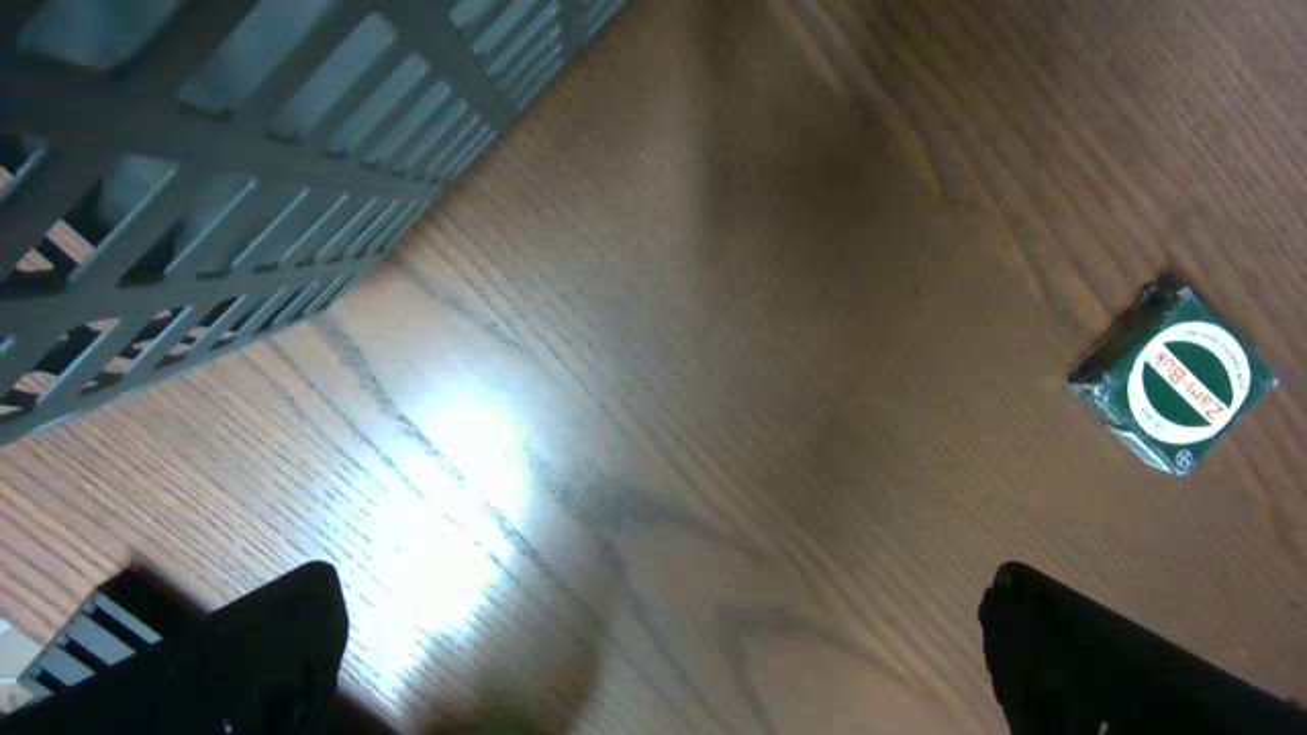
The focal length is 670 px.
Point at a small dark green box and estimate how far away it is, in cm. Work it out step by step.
Location: (1169, 378)
Edge pixels: (1115, 434), (1223, 322)
Apparent size = sqrt((1223 - 1115)**2 + (434 - 322)**2) = 156 px
True size ~ 6.7 cm
Distance = focal length * true size / apparent size = 670 * 6.7 / 156 = 28.8 cm
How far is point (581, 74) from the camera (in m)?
0.294
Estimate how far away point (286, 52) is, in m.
0.100
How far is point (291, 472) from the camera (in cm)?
31.6
